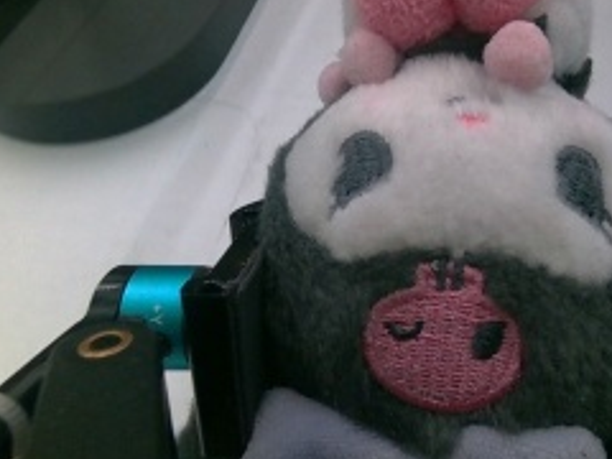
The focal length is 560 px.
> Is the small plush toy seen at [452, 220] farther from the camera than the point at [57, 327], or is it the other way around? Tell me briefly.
Farther: the point at [57, 327]
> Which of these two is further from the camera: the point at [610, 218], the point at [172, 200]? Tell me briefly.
The point at [172, 200] sits farther back.
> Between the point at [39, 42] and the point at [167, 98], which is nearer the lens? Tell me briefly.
Closer: the point at [167, 98]
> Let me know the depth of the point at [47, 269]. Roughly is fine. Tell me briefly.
Looks like 26 centimeters.
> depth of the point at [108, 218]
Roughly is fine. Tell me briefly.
Estimated at 27 centimeters.
